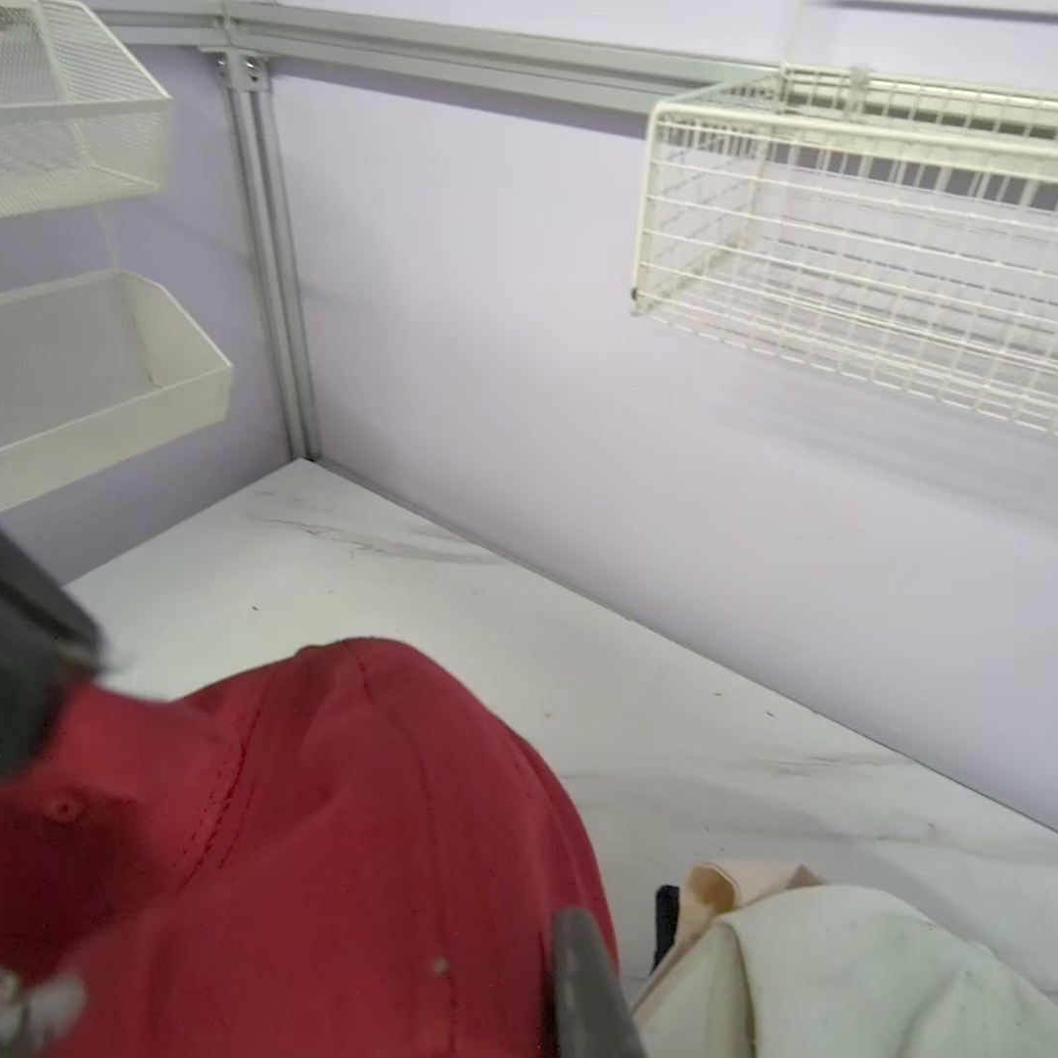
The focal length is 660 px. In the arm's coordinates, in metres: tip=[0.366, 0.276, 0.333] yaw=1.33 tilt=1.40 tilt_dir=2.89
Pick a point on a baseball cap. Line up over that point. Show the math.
Baseball cap: pixel (848, 1045)
Going straight down, the gripper lands at: (536, 948)
Gap right in the image ≈ 0.161 m
Gap up in the image ≈ 0.079 m (measured in the arm's xy plane; from this camera angle, the point appears below the landing spot)
Image right, in the arm's axes = (cos(yaw), sin(yaw)) = (cos(1.33), sin(1.33)) = (0.238, 0.971)
Image up, in the arm's axes = (-sin(yaw), cos(yaw)) = (-0.971, 0.238)
Move = gap right × image right + gap up × image up = 0.161 × (0.238, 0.971) + 0.079 × (-0.971, 0.238) = (-0.038, 0.175) m
Goal = tip + move = (0.366, 0.276) + (-0.038, 0.175) = (0.328, 0.451) m
Distance to move = √((-0.038)² + 0.175²) = 0.179 m
Lined up before the move (within 0.02 m)? 0.179 ≥ 0.02, so no
